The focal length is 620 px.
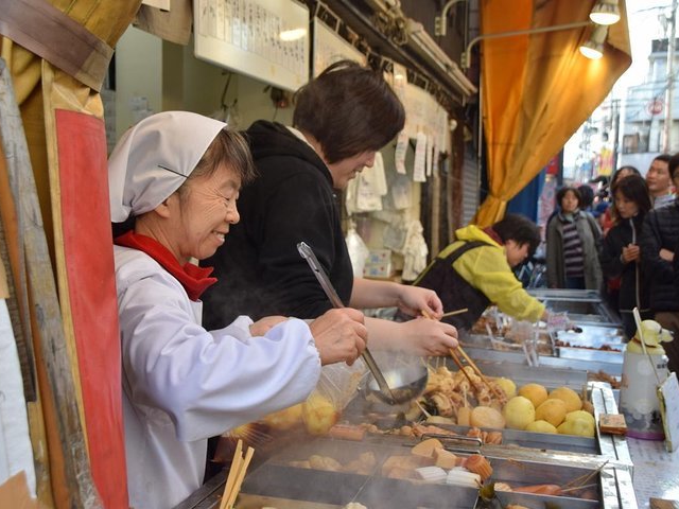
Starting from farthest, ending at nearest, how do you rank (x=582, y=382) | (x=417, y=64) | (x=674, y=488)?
(x=417, y=64) → (x=582, y=382) → (x=674, y=488)

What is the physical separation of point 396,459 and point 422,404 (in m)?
0.64

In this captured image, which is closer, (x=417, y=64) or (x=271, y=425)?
(x=271, y=425)

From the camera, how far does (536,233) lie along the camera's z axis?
15.7 feet

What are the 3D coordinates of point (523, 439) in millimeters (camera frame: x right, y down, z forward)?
(714, 718, 2391)

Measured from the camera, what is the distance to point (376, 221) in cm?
742

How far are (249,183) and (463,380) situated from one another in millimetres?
1441

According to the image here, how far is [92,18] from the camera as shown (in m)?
1.01

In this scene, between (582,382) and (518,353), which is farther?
(518,353)

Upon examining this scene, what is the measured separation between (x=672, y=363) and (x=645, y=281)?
3.02 feet

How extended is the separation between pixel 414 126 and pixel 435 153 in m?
1.30

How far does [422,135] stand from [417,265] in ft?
5.20

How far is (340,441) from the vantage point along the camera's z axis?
2152 mm

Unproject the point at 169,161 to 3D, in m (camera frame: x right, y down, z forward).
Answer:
(-0.42, -0.23, 1.54)

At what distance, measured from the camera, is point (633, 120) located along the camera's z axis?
17377 mm

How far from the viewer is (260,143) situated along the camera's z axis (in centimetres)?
242

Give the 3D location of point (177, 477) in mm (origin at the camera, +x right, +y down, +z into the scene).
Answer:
(-426, 587, 1623)

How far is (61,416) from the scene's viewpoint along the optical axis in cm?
93

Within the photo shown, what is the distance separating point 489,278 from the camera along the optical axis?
14.2 ft

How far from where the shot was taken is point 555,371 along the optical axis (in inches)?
129

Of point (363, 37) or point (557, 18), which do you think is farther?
point (557, 18)

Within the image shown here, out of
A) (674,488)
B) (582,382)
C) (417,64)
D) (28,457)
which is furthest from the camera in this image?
(417,64)

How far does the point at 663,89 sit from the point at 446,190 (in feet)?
26.9
